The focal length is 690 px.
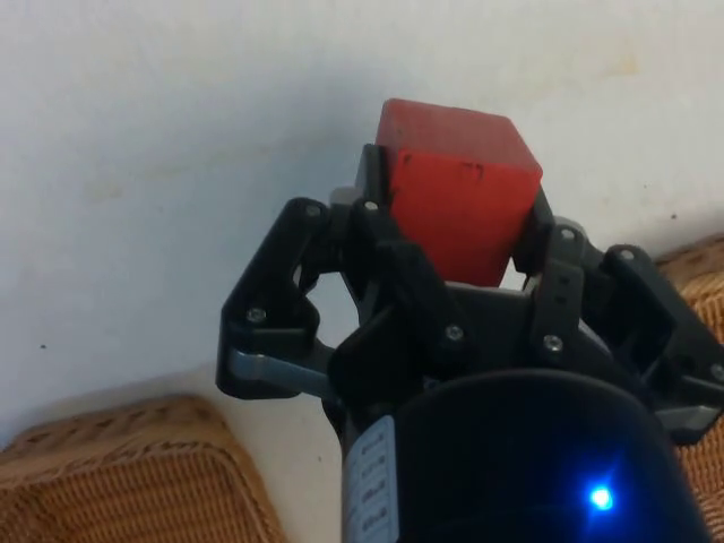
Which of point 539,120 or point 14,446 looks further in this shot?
point 14,446

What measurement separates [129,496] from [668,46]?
0.442 metres

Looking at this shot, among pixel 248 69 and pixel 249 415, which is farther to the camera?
pixel 249 415

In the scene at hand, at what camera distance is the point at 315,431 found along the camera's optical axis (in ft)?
1.603

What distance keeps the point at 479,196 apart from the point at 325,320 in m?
0.246

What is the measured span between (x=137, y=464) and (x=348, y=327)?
17.8cm

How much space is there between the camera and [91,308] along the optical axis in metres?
0.409

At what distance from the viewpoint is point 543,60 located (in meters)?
0.355

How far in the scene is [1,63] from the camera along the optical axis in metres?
0.327

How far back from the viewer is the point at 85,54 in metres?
0.328

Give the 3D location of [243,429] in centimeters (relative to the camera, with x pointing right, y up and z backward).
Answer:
(-8.4, -10.1, -47.9)

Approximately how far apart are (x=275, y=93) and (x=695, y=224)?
0.265m

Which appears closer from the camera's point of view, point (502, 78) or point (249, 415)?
point (502, 78)

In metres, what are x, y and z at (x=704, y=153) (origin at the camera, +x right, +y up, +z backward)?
(0.194, 0.075, -0.397)

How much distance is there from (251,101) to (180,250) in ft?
0.323

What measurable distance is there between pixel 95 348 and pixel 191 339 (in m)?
0.058

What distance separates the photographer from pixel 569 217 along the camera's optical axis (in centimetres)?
41.2

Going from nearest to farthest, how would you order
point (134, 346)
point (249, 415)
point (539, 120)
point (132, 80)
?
1. point (132, 80)
2. point (539, 120)
3. point (134, 346)
4. point (249, 415)

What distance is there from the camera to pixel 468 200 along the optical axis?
20.0 centimetres

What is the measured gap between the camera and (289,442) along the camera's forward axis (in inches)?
19.38

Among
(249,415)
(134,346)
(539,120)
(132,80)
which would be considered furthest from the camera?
(249,415)

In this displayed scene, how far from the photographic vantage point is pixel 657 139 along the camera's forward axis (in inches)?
15.30

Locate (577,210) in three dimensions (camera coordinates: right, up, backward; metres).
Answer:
(0.126, 0.043, -0.409)
